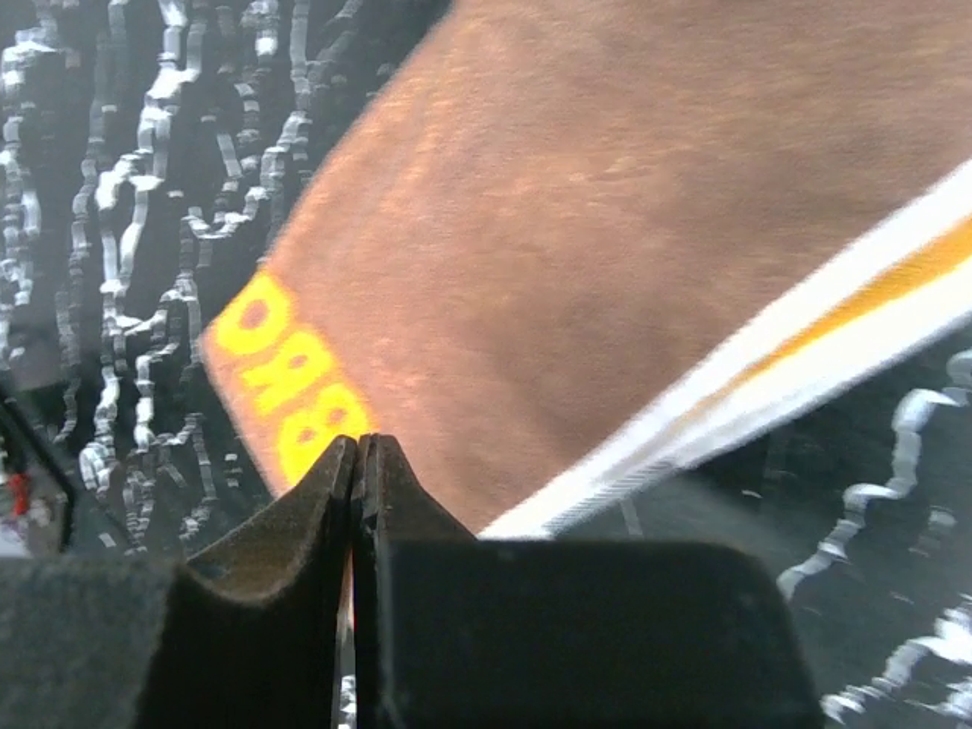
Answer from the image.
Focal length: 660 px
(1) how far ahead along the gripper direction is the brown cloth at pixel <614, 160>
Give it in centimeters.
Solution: 6 cm.
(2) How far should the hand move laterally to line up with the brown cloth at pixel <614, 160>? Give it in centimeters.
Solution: Right 6 cm.
